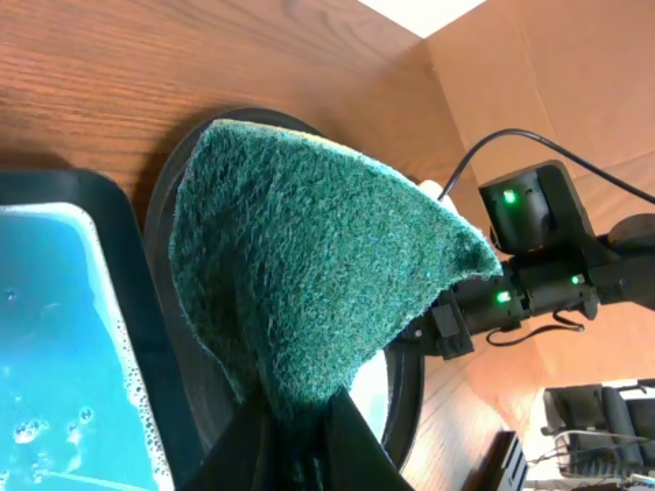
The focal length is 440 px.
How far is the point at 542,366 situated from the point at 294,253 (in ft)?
3.448

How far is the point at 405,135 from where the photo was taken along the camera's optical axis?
754 mm

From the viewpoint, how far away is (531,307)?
39.2 cm

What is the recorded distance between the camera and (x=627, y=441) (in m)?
2.984

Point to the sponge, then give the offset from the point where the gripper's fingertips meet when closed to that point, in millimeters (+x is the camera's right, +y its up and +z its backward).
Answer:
(307, 259), offset (4, 31, 10)

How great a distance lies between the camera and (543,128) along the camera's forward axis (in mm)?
889

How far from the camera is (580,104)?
0.852 m

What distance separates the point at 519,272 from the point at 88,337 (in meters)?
0.337

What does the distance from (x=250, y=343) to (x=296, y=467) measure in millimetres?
25

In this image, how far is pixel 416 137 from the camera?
0.794 metres

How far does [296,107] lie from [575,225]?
1.001ft

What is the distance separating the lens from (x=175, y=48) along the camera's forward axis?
37.1cm

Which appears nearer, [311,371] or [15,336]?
[311,371]

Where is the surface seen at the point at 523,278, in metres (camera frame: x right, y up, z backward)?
(0.166, -0.029, -0.390)

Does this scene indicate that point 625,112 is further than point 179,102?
Yes

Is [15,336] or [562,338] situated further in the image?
[562,338]

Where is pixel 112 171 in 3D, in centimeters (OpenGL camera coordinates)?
(-14.6, 5.0, -29.0)

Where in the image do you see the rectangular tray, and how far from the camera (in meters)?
(123, 285), 0.256 meters

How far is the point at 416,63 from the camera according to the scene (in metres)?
0.926
